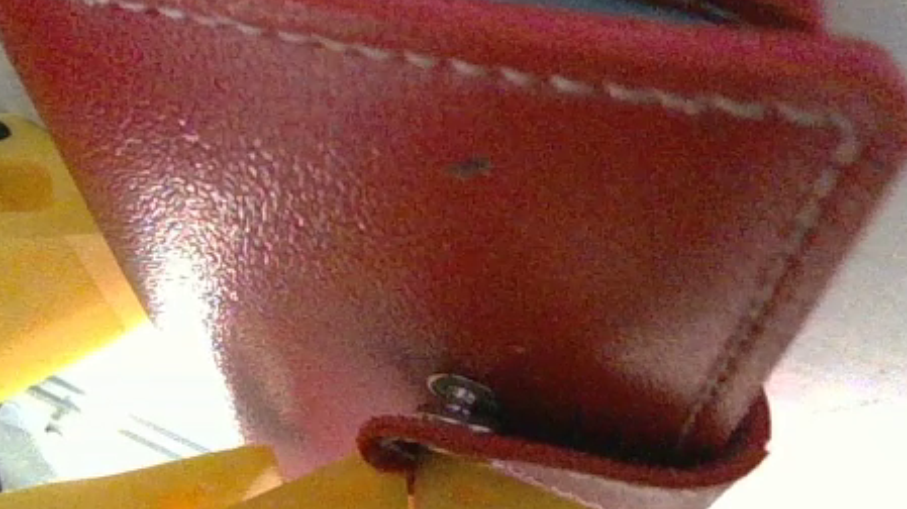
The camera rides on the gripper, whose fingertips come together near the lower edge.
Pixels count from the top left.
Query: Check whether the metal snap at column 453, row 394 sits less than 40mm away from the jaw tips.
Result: Yes
